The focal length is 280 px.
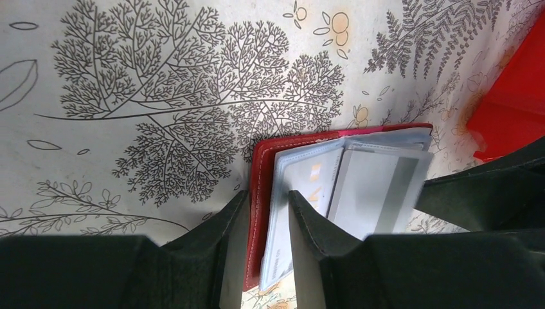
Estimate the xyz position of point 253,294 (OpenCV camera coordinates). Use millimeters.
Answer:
(-15, 98, 197)

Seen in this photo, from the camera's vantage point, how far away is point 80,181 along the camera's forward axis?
0.343 feet

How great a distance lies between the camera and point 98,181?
0.108 meters

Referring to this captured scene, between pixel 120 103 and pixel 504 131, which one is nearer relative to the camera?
pixel 120 103

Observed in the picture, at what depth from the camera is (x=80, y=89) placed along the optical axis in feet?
0.303

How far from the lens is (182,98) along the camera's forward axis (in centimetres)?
11.2

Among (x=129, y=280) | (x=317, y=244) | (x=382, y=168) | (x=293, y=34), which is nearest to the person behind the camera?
(x=129, y=280)

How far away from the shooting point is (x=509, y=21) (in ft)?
0.731

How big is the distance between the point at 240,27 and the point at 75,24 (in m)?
0.056

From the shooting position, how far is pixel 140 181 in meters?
0.117

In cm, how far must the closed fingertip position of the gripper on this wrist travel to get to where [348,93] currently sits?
7.3

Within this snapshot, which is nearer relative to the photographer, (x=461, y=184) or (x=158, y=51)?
(x=158, y=51)

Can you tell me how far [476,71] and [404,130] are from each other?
97mm

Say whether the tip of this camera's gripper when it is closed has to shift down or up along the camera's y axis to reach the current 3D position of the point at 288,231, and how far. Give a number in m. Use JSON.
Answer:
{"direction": "down", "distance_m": 0.027}

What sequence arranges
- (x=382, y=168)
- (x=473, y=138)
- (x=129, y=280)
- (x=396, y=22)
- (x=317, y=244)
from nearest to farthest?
1. (x=129, y=280)
2. (x=317, y=244)
3. (x=396, y=22)
4. (x=382, y=168)
5. (x=473, y=138)

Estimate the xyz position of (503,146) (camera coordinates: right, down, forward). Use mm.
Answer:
(194, -9, 231)

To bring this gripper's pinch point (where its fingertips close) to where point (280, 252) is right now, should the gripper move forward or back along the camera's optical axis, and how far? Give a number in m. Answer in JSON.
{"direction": "forward", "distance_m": 0.027}

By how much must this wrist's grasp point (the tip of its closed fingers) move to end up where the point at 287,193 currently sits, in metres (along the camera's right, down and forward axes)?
(0.010, 0.001, 0.007)

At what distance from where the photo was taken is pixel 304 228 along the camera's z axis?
89 millimetres

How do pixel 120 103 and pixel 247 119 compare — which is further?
pixel 247 119

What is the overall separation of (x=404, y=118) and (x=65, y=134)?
0.201 metres

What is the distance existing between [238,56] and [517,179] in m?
0.191

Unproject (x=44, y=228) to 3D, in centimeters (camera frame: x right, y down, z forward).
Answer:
(-8.8, 2.7, 10.5)

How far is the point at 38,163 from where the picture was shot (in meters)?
0.095

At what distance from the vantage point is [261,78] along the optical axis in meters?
0.127

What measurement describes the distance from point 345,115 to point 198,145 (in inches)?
3.55

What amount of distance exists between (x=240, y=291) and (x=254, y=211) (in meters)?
0.055
